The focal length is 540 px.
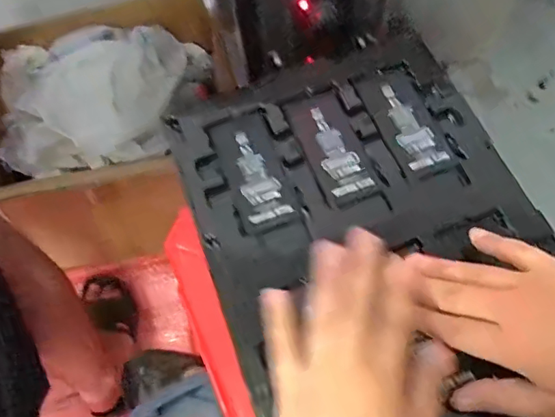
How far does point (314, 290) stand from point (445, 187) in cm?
13.5

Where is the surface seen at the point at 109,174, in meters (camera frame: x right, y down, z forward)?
(-0.256, -0.052, 0.819)

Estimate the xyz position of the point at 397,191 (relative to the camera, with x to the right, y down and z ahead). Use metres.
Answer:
(0.087, -0.013, 0.388)

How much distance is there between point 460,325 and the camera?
0.307 meters

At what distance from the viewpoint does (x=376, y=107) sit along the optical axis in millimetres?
422

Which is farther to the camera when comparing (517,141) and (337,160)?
(517,141)

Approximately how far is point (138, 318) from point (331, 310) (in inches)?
29.62

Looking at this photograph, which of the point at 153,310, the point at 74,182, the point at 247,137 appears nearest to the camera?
the point at 247,137

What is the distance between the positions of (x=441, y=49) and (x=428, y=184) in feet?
3.085

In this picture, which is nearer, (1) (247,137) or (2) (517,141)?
(1) (247,137)

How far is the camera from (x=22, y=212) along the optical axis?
926mm

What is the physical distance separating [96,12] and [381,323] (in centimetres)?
83.0

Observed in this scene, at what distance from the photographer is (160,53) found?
2.874 ft

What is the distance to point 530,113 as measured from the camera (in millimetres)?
1224

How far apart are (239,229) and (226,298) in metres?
0.050

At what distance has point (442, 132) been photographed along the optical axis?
0.409 m

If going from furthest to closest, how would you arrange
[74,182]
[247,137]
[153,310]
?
[153,310] > [74,182] > [247,137]

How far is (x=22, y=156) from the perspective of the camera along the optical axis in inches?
33.97

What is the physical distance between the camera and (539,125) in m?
1.219

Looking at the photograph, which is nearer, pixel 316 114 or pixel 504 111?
pixel 316 114

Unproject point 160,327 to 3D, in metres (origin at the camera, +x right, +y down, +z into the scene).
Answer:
(-0.220, 0.226, 1.014)

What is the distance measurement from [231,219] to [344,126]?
11.6 centimetres

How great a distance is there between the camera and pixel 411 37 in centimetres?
44.3
